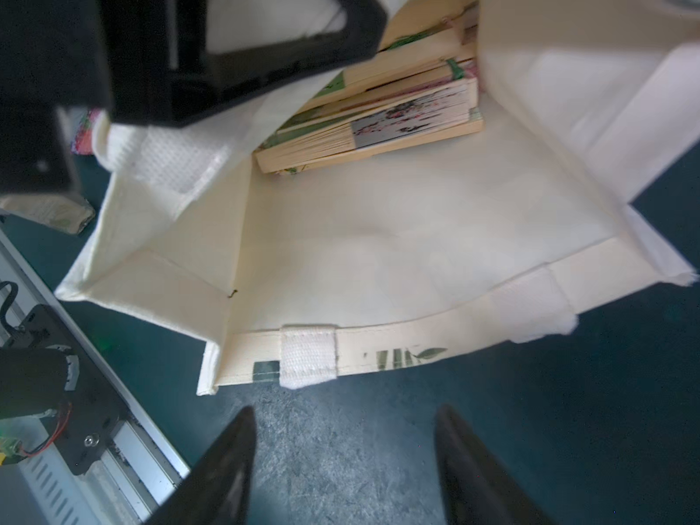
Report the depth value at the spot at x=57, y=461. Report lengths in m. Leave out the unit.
0.302

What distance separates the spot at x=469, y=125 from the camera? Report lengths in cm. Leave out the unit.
25.9

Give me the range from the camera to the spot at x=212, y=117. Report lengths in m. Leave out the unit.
0.089

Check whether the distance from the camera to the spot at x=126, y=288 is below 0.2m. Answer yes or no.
Yes.

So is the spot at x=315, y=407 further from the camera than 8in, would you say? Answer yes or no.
Yes.

